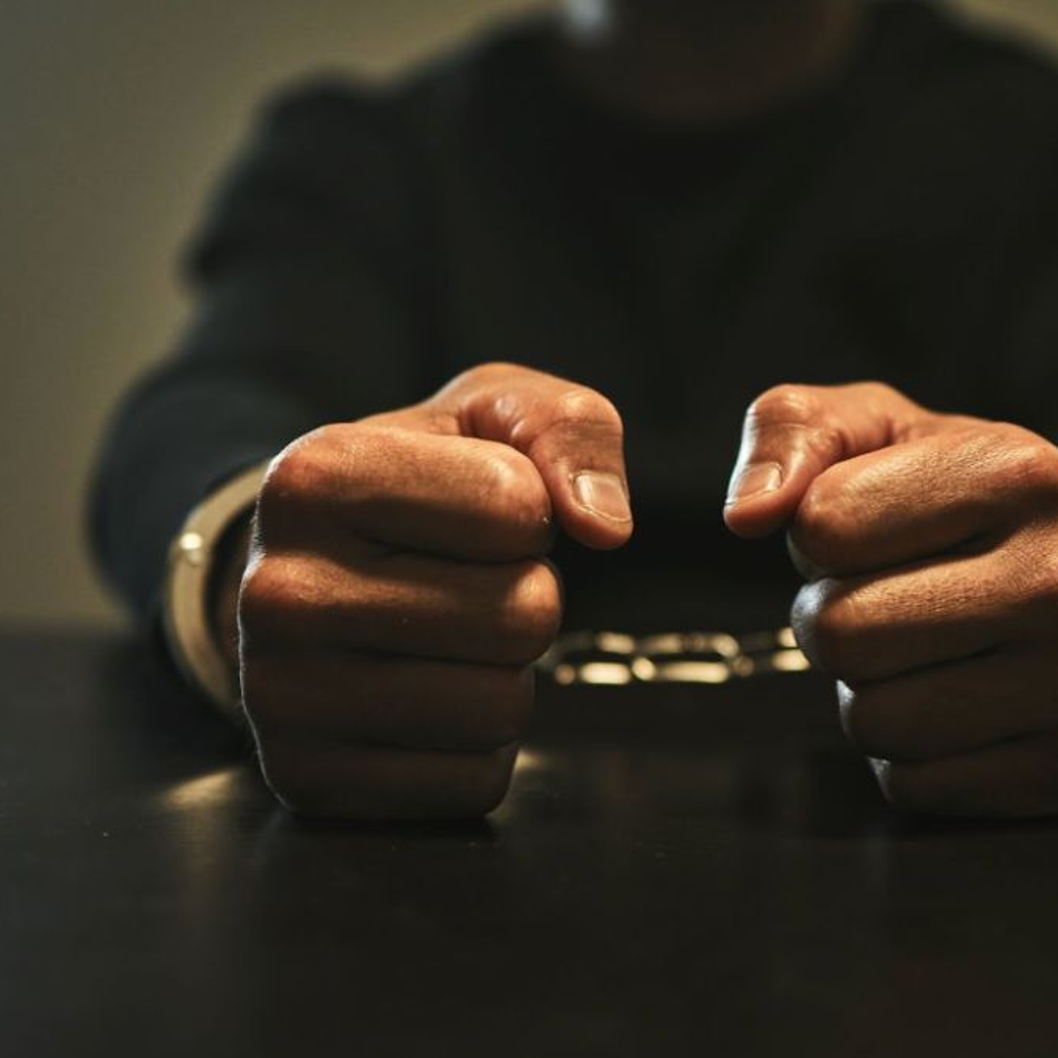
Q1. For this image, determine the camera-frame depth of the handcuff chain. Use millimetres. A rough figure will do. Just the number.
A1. 566

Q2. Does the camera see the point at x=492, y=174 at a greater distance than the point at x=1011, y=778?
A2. yes

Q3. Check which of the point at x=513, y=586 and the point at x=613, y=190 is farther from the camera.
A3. point at x=613, y=190

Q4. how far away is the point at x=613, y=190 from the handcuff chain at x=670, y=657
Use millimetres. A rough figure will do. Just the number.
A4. 245

